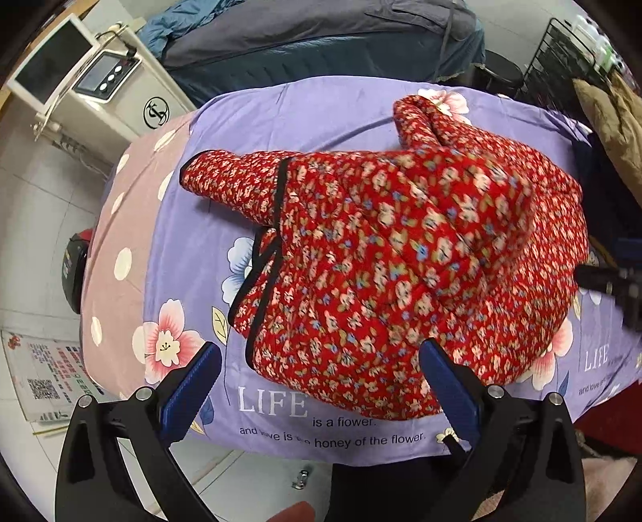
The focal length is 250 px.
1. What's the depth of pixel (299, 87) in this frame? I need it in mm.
412 mm.
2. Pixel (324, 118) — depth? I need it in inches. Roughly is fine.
15 in.
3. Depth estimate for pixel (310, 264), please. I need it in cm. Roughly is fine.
19 cm.
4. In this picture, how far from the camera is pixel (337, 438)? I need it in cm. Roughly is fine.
27 cm.
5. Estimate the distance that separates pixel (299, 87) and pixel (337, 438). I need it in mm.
627 mm.
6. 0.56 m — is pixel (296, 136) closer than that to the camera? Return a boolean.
True
